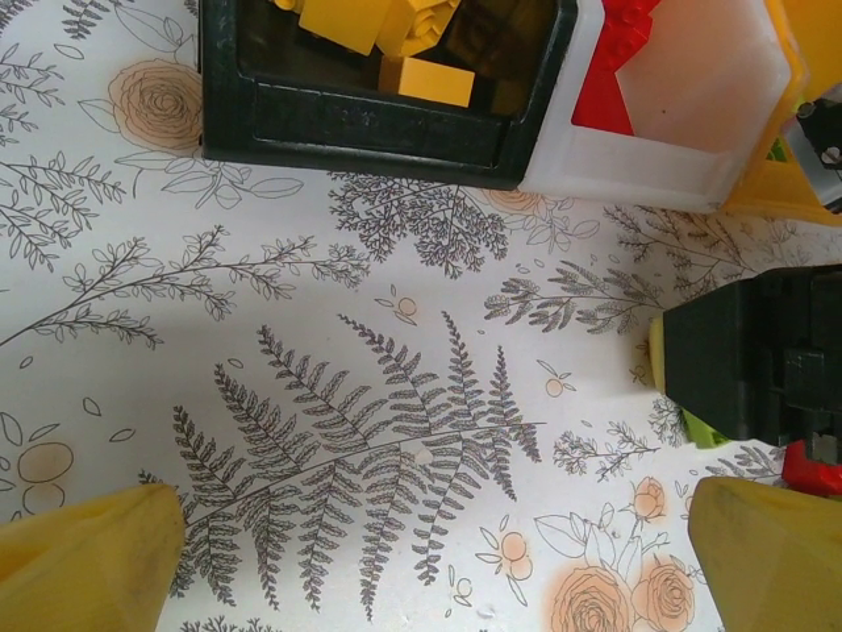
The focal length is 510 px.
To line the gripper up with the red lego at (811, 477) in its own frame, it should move 188 millimetres to the right and 108 millimetres down.
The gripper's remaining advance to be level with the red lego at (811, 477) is 122 millimetres.
